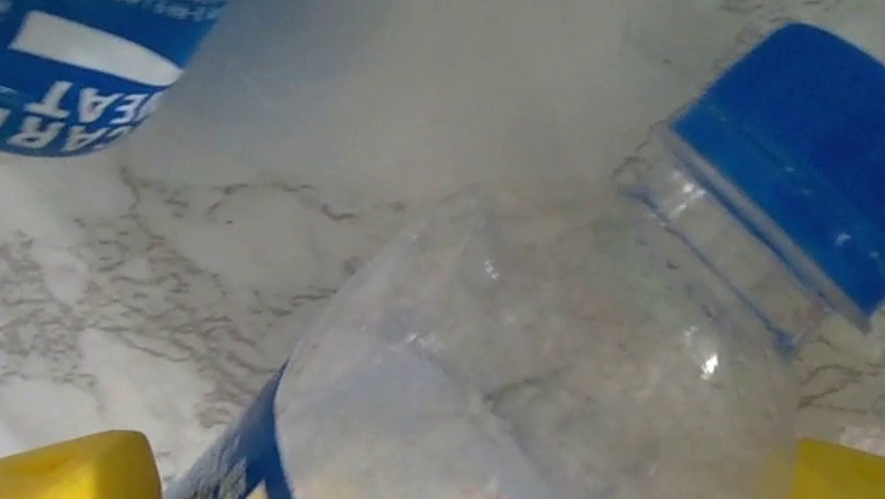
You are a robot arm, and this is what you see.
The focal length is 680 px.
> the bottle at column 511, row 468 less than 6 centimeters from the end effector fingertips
yes
